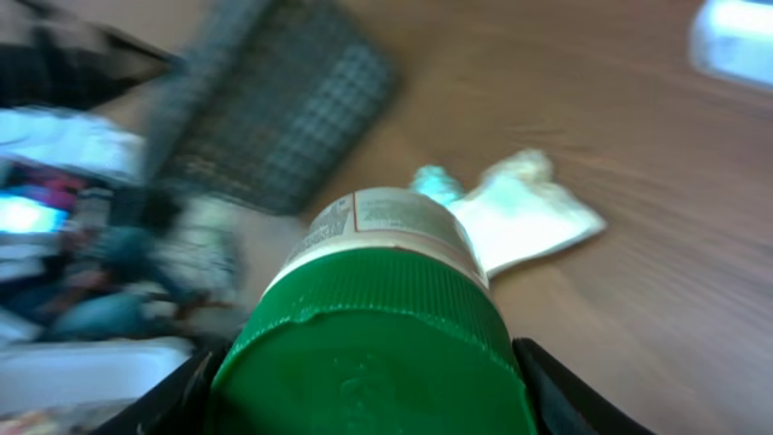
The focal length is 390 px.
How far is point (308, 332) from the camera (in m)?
0.070
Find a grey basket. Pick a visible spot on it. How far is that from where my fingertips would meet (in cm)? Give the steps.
Where the fingertips would meet: pixel (382, 360), depth ≈ 9.5 cm
Grey basket: pixel (272, 102), depth ≈ 57.1 cm
Ahead = object depth − fingertip depth = 57.1 − 9.5 = 47.6 cm
Right of the fingertips ≈ -16.1 cm
Down from the fingertips ≈ -20.1 cm
Straight-line distance = √(ahead² + right² + down²) = √(47.6² + (-16.1)² + (-20.1)²) = 54.1 cm
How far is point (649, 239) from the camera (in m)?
0.342
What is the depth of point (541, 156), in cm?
44.9
